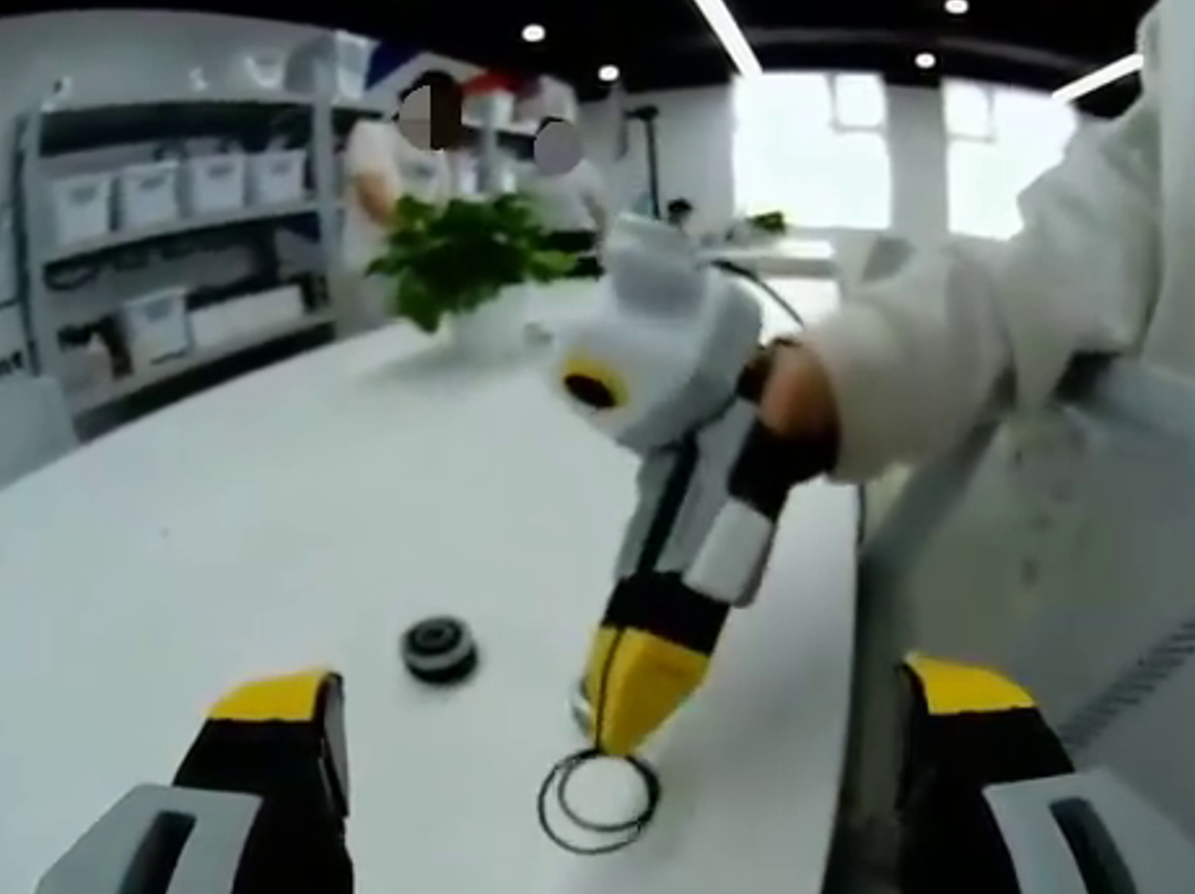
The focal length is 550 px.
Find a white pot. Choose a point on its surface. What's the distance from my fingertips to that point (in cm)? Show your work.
Where the fingertips would meet: at (626, 678), depth ~ 11.6 cm
White pot: at (488, 330), depth ~ 92.3 cm
Ahead = object depth - fingertip depth = 92.3 - 11.6 = 80.7 cm
Right of the fingertips ~ -21.3 cm
Down from the fingertips ~ -21.3 cm
Total distance = sqrt(ahead**2 + right**2 + down**2) = sqrt(80.7**2 + (-21.3)**2 + (-21.3)**2) = 86.1 cm
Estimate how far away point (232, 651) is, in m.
0.272
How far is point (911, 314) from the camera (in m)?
0.213
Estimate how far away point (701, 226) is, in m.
5.147
